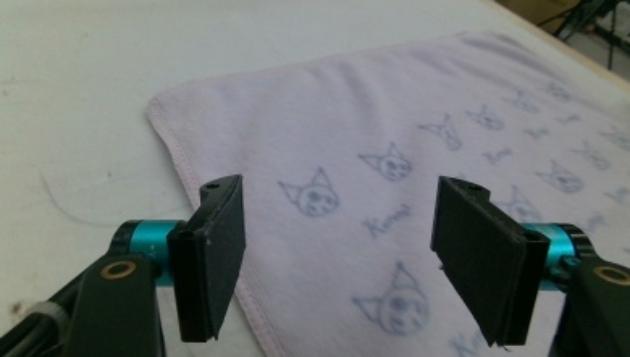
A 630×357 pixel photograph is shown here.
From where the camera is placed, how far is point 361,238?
0.16 m

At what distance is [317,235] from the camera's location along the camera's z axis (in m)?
0.15

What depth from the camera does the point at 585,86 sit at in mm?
346

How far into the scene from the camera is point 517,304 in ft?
0.23

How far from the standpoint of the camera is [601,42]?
2.49 metres

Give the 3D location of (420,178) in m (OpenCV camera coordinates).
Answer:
(0.059, 0.000, 0.196)

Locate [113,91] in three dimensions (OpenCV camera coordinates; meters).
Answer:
(-0.106, -0.046, 0.182)

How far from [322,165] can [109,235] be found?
0.10 m

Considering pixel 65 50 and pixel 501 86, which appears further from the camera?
pixel 501 86

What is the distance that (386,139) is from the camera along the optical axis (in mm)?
212

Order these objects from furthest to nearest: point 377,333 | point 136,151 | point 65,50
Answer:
point 65,50 > point 136,151 > point 377,333

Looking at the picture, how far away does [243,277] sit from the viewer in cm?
13.4

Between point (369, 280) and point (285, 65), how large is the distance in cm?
15.5

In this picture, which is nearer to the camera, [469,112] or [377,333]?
[377,333]

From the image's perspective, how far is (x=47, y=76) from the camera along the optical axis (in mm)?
177

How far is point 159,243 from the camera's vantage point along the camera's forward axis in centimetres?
7.3

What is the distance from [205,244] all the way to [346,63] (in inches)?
8.62

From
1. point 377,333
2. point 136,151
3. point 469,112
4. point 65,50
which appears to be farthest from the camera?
point 469,112

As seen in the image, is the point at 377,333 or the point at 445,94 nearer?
the point at 377,333

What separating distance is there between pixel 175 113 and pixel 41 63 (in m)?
0.08

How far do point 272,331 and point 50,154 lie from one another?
12.1 centimetres

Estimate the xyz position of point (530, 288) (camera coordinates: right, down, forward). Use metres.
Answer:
(0.042, 0.021, 0.068)

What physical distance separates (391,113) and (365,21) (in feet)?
0.42
